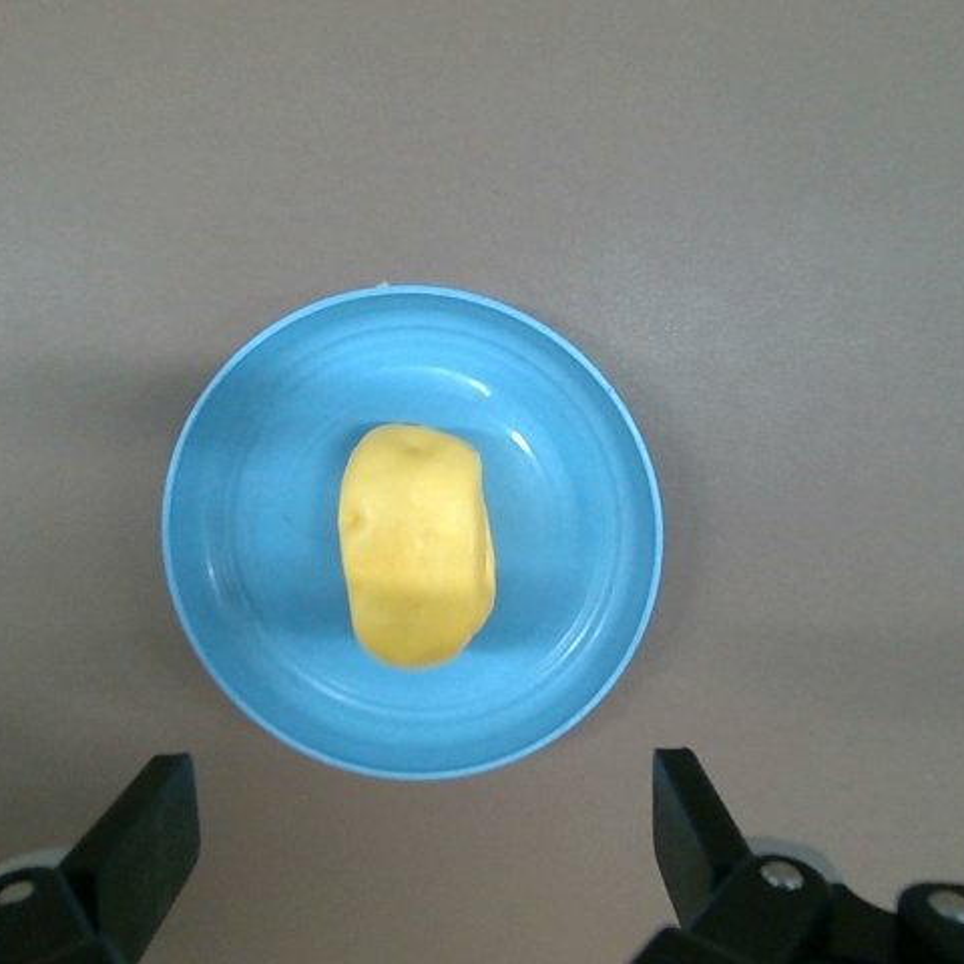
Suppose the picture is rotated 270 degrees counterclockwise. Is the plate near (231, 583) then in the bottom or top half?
top
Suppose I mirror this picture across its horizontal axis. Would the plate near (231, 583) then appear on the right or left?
left
